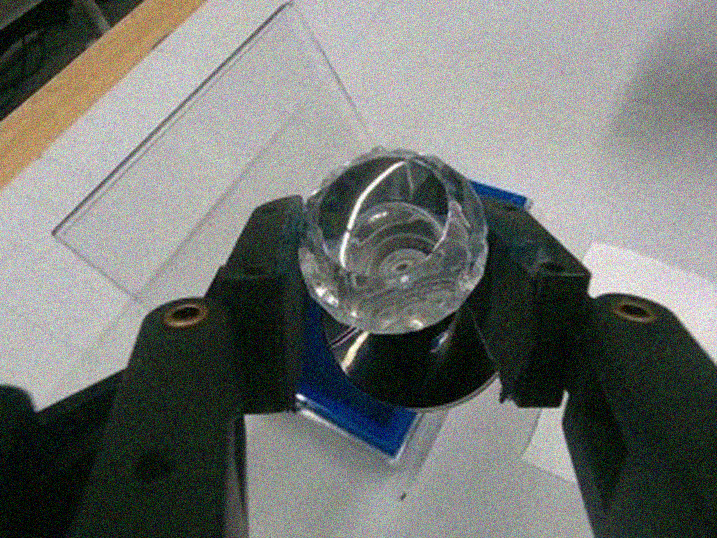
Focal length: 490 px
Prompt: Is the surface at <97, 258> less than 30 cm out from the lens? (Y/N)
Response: Y.

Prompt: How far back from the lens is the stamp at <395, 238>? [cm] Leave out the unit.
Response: 9.7

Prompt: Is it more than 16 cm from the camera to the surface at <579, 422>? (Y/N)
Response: N.

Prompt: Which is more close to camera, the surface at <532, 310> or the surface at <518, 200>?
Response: surface at <532, 310>

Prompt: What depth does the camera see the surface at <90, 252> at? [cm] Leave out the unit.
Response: 17.0

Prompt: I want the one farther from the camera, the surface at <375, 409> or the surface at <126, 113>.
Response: surface at <126, 113>

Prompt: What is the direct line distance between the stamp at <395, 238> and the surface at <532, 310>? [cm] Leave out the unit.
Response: 3.0

